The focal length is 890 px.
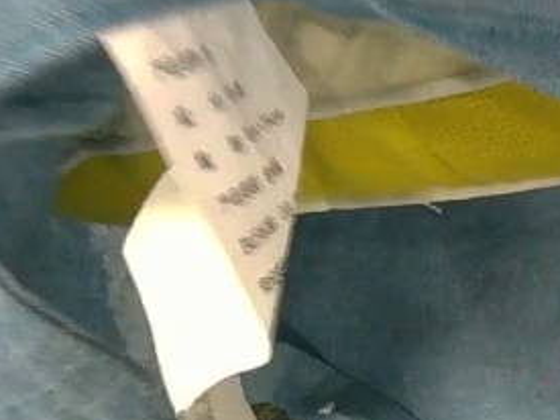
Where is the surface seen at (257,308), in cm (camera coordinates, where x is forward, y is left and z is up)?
(10.8, 0.2, -1.2)

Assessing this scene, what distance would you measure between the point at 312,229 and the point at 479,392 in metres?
0.07

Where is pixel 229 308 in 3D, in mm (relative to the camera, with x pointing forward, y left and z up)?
(108, 6, -12)

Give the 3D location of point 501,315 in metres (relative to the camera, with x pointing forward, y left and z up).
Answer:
(0.210, -0.054, -0.025)

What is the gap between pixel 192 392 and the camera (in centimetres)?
11.0

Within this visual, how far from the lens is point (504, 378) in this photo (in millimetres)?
209

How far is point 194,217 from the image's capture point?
11.1 centimetres

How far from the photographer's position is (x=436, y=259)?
0.741 ft

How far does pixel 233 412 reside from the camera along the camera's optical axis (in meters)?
0.11

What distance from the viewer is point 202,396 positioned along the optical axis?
110 mm

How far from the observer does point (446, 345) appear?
22.2 centimetres

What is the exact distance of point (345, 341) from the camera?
0.25 m

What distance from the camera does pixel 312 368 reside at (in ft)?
0.83
